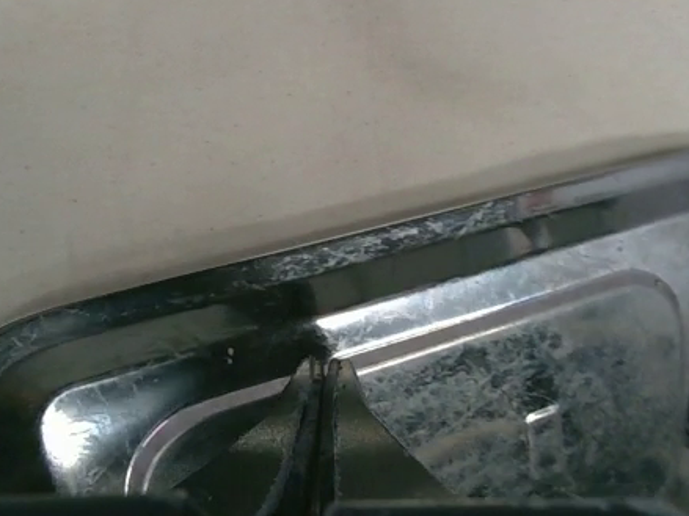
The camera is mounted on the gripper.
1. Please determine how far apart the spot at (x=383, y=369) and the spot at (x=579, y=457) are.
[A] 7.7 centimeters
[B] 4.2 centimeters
[A] 7.7 centimeters
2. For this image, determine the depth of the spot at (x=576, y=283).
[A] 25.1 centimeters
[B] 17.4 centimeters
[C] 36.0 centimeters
[B] 17.4 centimeters
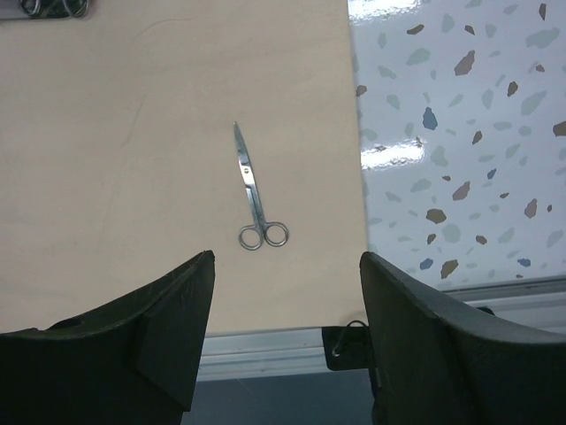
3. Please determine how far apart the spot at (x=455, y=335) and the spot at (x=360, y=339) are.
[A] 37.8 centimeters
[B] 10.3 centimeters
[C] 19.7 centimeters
[A] 37.8 centimeters
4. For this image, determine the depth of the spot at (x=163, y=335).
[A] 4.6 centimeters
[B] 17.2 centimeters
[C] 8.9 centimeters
[C] 8.9 centimeters
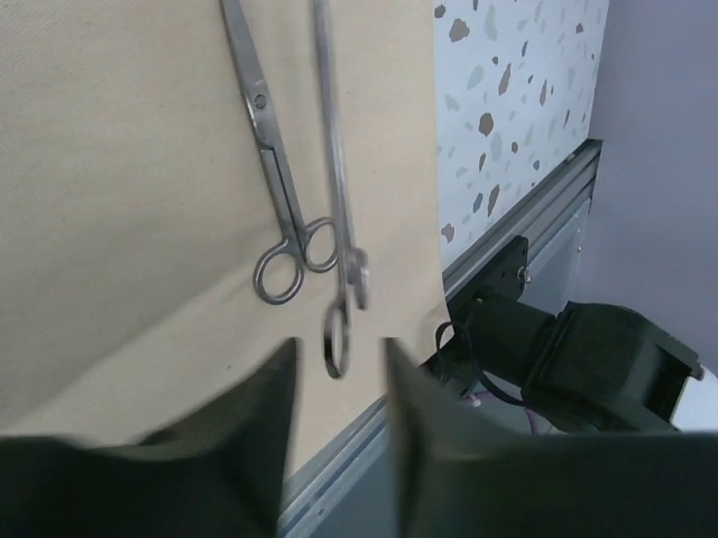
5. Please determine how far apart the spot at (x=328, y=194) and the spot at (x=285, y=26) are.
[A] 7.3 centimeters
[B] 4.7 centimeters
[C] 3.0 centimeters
[A] 7.3 centimeters
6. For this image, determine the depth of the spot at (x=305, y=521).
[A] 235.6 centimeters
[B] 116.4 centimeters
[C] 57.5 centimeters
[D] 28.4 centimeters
[D] 28.4 centimeters
